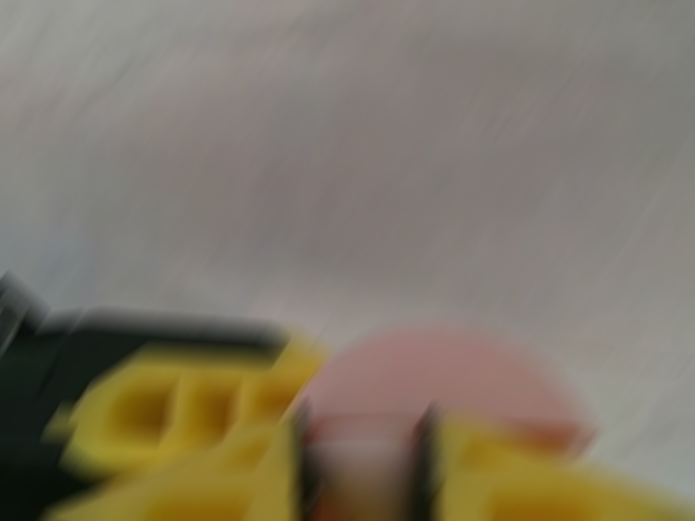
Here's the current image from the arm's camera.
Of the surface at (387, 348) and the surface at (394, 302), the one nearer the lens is the surface at (387, 348).
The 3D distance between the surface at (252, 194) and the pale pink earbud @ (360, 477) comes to 22.3 centimeters.
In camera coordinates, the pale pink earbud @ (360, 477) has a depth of 9.2 centimeters.
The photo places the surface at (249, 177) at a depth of 30.4 centimeters.
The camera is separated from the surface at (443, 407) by 9.9 centimeters.
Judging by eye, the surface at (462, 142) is 25.4 centimeters from the camera.
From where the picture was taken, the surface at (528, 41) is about 24.3 centimeters away.
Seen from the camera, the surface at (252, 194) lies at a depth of 30.3 centimeters.
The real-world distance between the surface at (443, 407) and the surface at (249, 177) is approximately 22.1 centimeters.
